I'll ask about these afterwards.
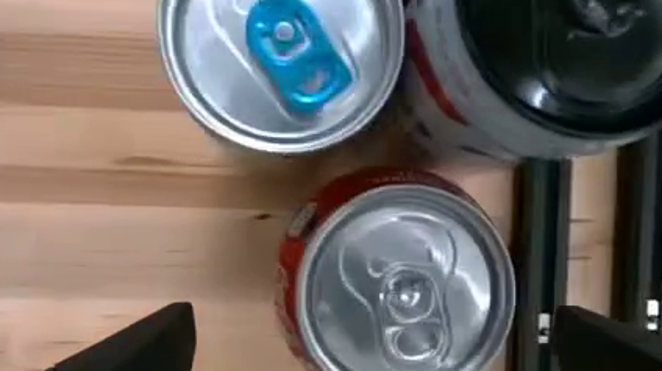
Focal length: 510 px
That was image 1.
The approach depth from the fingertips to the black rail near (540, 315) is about 4.6 in.
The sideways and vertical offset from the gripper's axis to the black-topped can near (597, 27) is 1.4 in right and 2.3 in up.
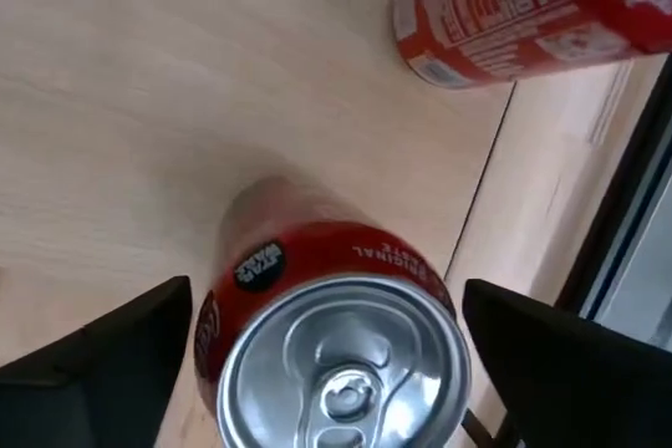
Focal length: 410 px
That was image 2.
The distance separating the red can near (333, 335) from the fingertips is 1.1 in.
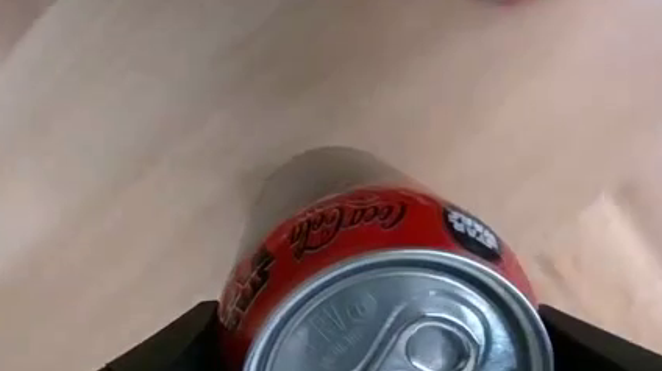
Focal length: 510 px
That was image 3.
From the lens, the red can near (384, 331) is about 3.2 in away.
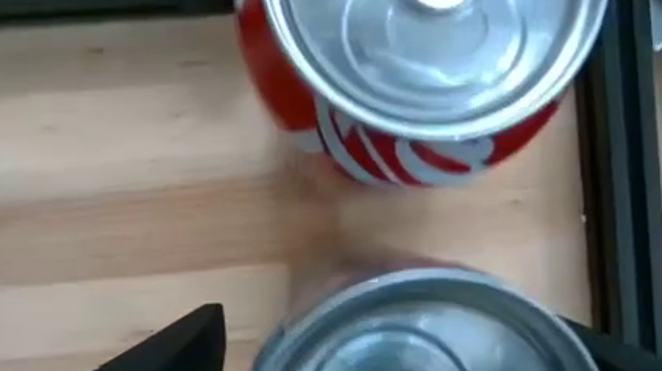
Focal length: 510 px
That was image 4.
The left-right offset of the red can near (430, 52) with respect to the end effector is 0.1 in right.
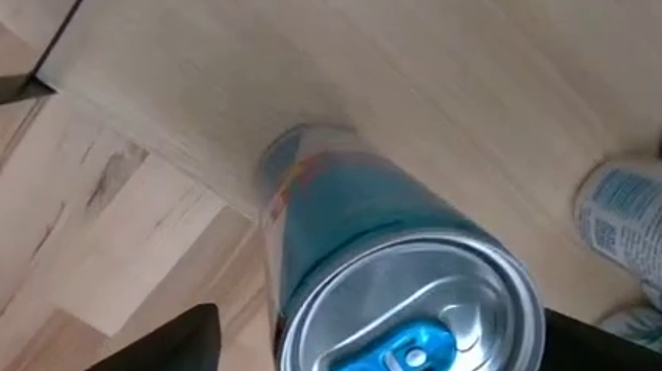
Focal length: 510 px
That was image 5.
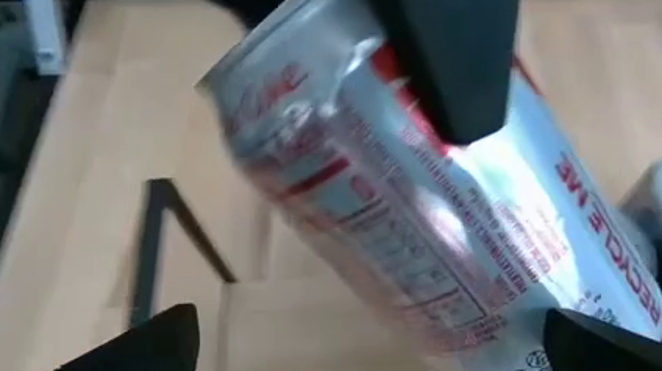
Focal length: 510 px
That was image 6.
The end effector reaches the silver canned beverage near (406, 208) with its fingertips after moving 0.1 in right, 1.1 in up and 0.2 in back.
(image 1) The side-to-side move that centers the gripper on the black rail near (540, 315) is 3.4 in right.
